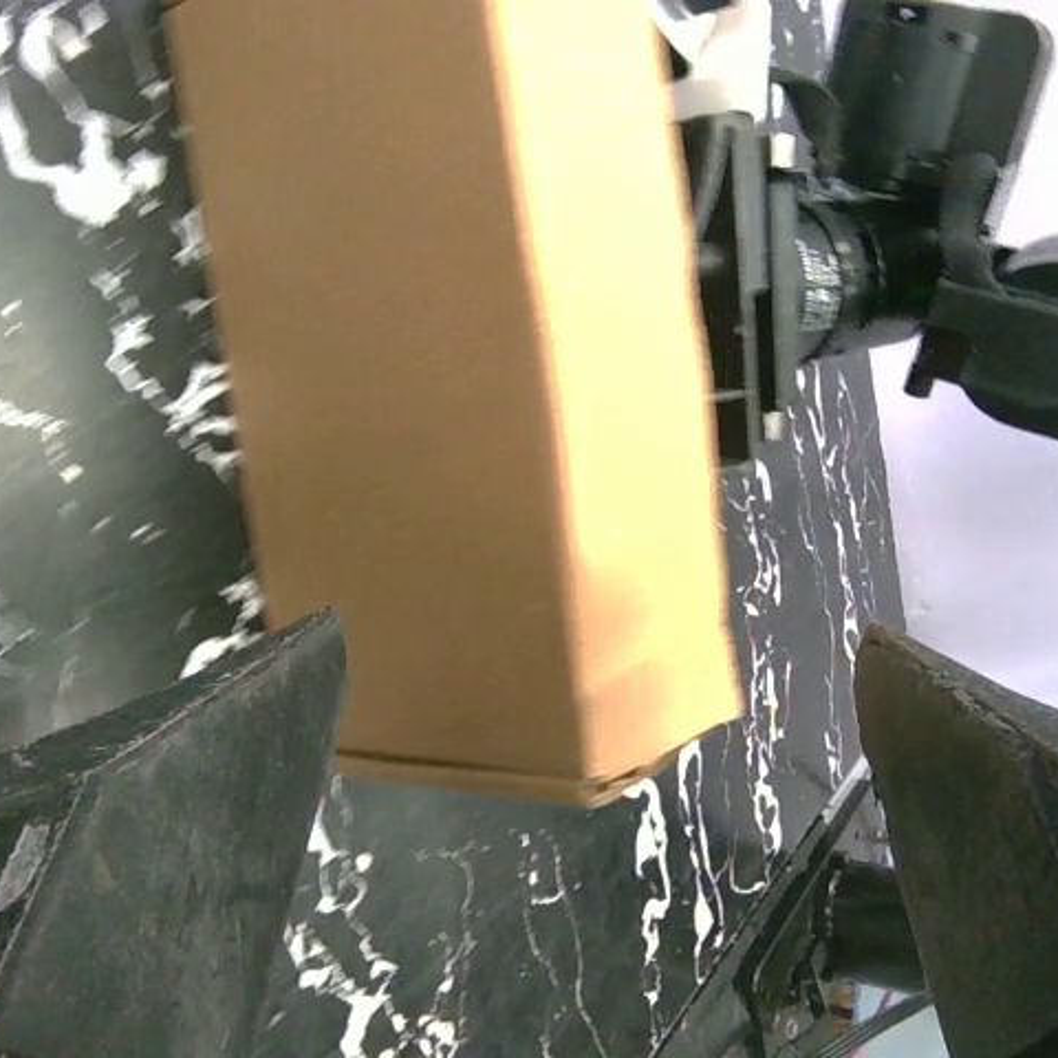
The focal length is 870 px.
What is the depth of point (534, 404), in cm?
15.3
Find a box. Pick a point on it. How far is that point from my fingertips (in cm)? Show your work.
Where the fingertips would meet: at (595, 644), depth ≈ 14.9 cm
Box: at (448, 214), depth ≈ 15.6 cm
Ahead = object depth - fingertip depth = 15.6 - 14.9 = 0.7 cm
Right of the fingertips ≈ -2.7 cm
Down from the fingertips ≈ -7.7 cm
Straight-line distance = √(ahead² + right² + down²) = √(0.7² + (-2.7)² + (-7.7)²) = 8.2 cm
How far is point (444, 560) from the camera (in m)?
0.17
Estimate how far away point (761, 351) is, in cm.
25.8
